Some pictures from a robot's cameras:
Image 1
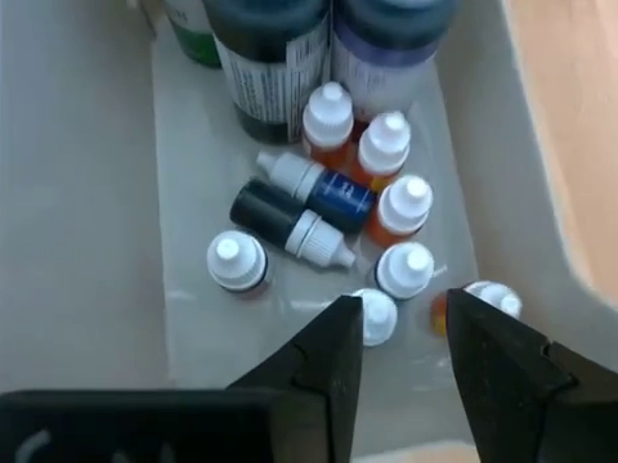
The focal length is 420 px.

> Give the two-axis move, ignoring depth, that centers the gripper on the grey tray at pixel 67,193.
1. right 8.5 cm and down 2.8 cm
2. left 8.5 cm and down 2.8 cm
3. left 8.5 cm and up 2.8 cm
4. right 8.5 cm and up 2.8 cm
3.
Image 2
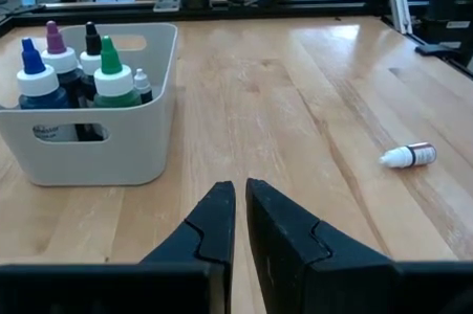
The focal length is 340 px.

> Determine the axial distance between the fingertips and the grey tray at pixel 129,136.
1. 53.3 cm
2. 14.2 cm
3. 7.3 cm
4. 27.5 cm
2.
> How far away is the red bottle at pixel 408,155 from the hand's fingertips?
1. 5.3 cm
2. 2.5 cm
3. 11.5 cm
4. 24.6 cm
4.
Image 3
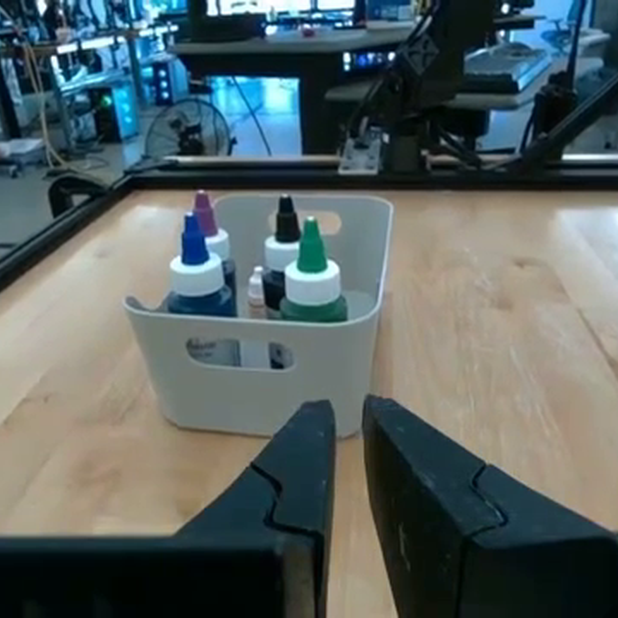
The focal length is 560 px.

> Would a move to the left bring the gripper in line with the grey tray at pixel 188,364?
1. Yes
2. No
1.
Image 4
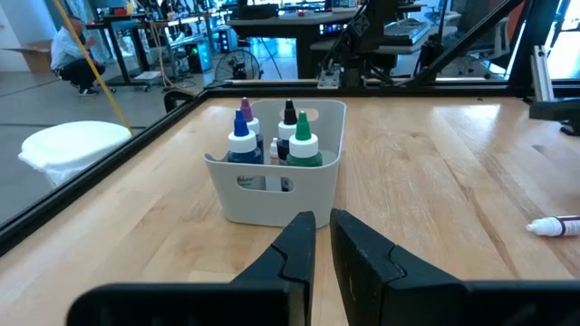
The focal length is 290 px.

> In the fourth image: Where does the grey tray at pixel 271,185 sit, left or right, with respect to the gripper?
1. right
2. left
2.
